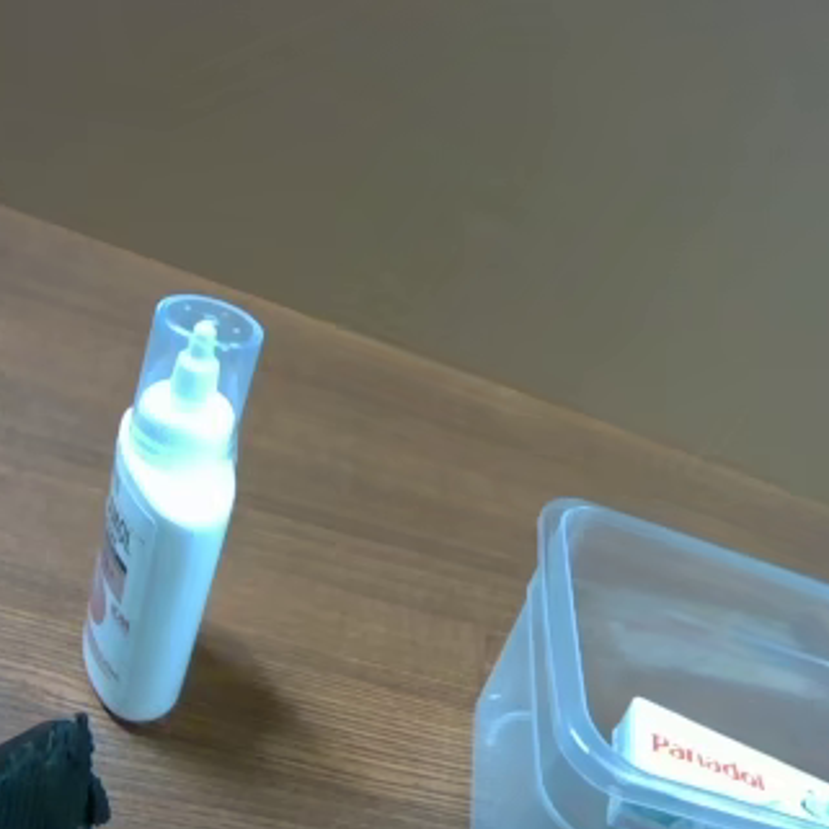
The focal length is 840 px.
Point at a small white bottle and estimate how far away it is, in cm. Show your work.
Location: (171, 494)
Endpoints: (107, 498), (229, 520)
Apparent size = √((229 - 107)² + (520 - 498)²) = 124 px
True size ≈ 3.5 cm
Distance from the camera = focal length × true size / apparent size = 840 × 3.5 / 124 = 23.7 cm
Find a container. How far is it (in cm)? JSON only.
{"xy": [670, 621], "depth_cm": 34.4}
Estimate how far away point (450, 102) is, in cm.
52.4
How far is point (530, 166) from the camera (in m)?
0.546
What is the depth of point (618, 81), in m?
0.519
